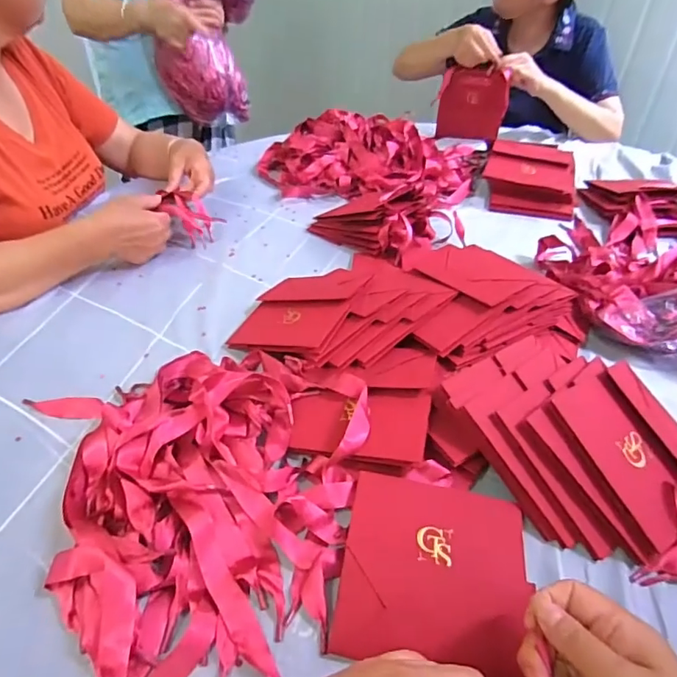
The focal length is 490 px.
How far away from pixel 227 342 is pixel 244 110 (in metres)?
0.993

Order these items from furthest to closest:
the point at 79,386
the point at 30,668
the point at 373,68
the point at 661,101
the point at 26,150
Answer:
the point at 373,68 > the point at 661,101 > the point at 26,150 > the point at 79,386 > the point at 30,668

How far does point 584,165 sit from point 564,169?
0.202 m

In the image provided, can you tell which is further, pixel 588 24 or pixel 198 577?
pixel 588 24

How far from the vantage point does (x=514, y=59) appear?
104.0cm

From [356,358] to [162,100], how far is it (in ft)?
3.976

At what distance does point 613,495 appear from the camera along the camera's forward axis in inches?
15.70

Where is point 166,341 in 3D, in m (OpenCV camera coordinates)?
(-0.205, 0.003, 0.588)

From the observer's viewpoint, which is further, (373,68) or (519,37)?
(373,68)

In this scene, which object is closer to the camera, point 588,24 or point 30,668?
point 30,668

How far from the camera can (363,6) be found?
1714 millimetres

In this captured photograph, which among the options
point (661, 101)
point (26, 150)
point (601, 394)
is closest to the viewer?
point (601, 394)

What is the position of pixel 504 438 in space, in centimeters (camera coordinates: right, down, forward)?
(14.4, 8.7, 42.8)

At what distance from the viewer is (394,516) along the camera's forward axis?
15.87 inches

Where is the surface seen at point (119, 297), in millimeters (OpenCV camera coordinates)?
(-290, -54, 654)

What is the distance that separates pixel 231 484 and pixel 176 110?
1231 mm

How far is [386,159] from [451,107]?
36.5 cm

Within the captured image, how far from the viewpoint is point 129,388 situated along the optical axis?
52.6 centimetres

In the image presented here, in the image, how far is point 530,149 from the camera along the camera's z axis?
2.946 feet

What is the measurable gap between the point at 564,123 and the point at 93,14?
111.9cm

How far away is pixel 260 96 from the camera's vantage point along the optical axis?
1.902 meters

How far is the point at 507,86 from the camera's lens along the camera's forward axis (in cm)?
104.1

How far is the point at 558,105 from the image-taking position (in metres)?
1.152
